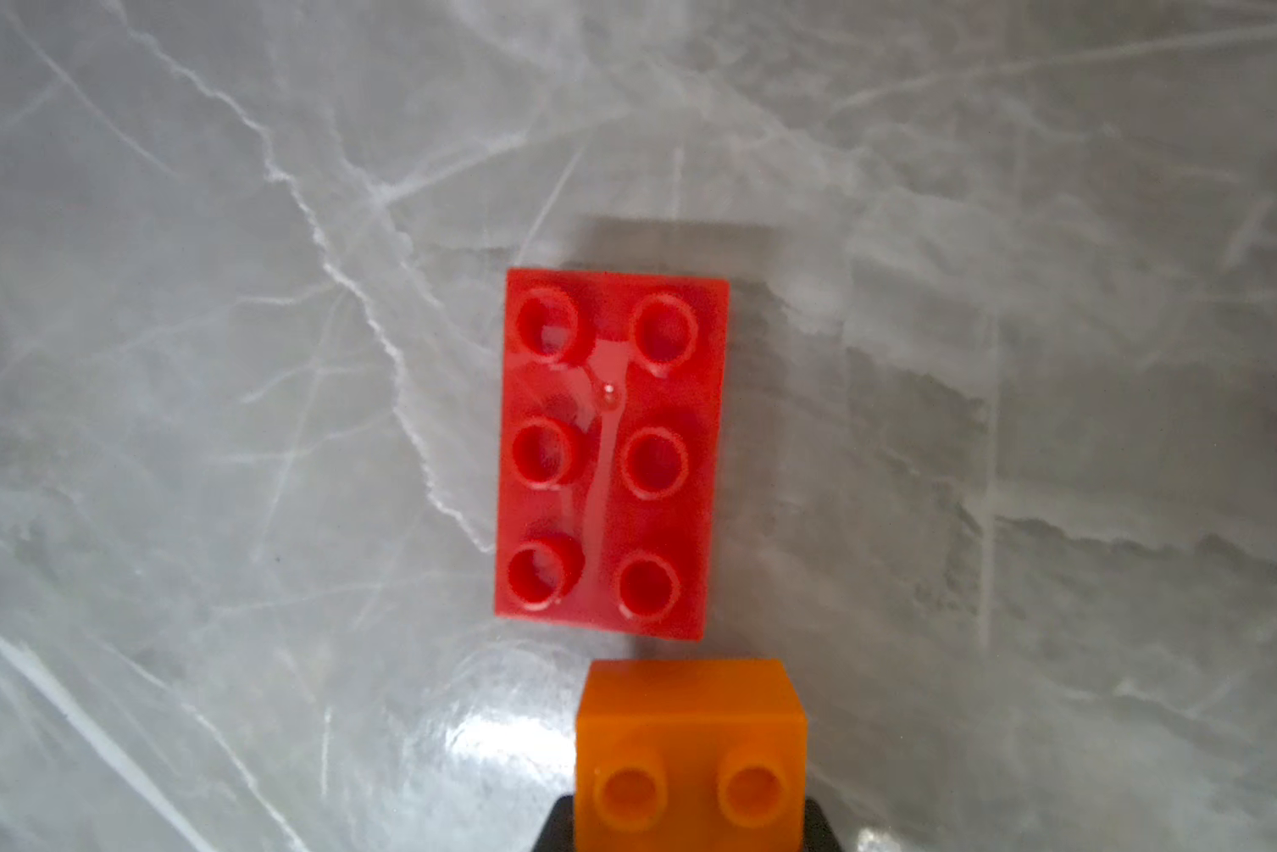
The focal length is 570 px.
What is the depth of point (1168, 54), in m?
0.086
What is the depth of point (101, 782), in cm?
12.1
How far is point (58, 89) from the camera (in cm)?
10.6
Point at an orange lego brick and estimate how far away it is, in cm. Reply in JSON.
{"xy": [693, 732], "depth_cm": 7.8}
